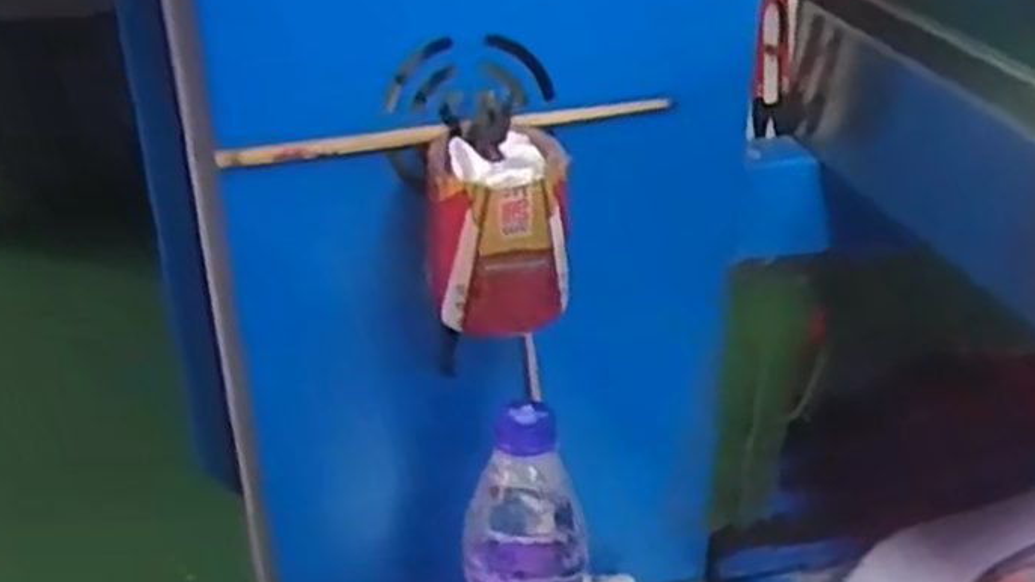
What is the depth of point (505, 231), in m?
0.561
